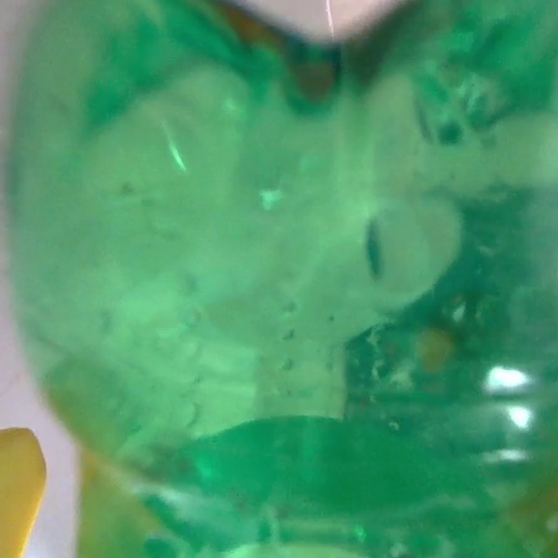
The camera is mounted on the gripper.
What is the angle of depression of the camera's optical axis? 23 deg.
